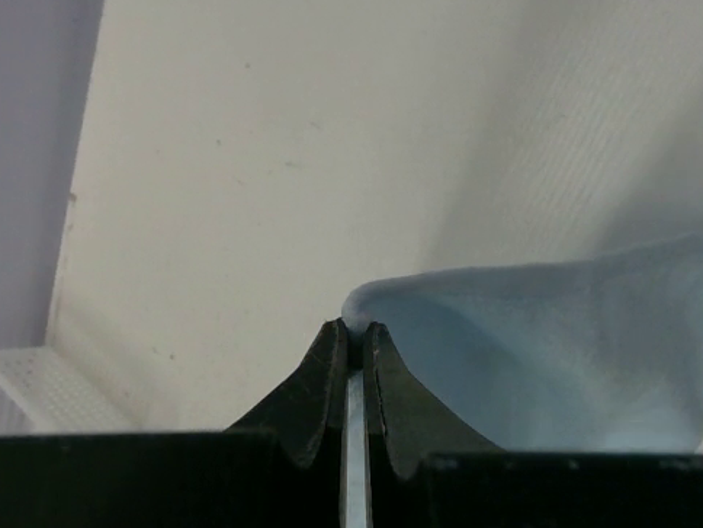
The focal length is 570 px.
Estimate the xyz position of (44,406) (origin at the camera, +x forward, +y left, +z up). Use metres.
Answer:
(0.630, 0.339, -0.157)

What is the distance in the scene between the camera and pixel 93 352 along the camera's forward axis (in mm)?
706

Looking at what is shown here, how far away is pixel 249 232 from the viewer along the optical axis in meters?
0.535

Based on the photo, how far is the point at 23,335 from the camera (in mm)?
735

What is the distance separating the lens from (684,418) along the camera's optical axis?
0.338 meters

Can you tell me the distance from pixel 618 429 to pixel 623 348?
48mm

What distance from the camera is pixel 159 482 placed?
0.032m

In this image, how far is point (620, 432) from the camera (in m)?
0.320

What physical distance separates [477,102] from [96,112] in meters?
0.418

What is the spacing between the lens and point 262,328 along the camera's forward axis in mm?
551

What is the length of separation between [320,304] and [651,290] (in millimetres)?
273

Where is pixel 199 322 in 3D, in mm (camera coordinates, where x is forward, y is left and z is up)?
(596, 157, -60)

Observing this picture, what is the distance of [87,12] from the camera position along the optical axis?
0.581 metres

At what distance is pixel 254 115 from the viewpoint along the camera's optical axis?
0.503 metres

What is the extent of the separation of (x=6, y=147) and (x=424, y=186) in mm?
447

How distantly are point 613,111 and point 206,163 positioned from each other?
35.5cm

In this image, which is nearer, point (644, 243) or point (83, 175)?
point (644, 243)

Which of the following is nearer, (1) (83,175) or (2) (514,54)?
(2) (514,54)

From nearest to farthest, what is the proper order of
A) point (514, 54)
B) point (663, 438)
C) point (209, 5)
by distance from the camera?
point (663, 438) < point (514, 54) < point (209, 5)

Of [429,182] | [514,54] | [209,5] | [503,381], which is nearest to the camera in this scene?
[503,381]

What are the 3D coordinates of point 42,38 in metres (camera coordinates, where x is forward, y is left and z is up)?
(0.563, 0.303, 0.221)

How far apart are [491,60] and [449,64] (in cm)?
3.0

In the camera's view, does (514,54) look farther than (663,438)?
Yes
